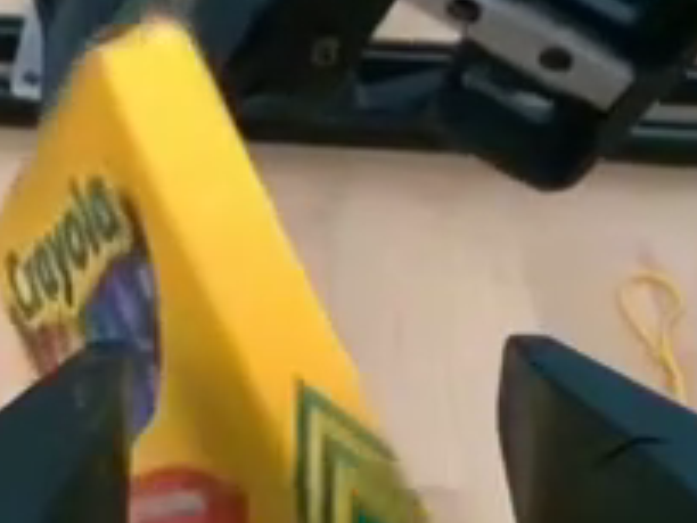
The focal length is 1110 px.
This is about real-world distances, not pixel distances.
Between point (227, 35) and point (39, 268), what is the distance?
0.177 ft

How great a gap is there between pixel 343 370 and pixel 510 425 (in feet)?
0.053

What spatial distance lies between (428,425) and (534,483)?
0.375 meters

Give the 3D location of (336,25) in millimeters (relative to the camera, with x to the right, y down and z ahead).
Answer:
(-3, -43, 202)

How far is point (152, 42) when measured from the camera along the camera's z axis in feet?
0.350

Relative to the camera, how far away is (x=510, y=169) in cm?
23.8

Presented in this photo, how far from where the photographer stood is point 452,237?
55.3 centimetres

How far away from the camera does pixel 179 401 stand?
11.0 centimetres

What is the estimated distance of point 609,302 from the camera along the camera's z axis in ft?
1.767

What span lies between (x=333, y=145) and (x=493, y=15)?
37.6 centimetres

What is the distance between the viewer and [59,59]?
0.156 meters

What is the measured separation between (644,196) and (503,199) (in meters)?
0.076

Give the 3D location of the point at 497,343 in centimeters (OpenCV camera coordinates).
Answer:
(6.4, 3.6, 51.0)

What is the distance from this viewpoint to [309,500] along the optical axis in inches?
4.02

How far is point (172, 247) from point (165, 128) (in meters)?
0.012

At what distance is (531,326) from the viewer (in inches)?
20.47

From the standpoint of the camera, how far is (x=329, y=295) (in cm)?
51.3

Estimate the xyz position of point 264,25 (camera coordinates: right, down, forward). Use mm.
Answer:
(-16, -43, 198)
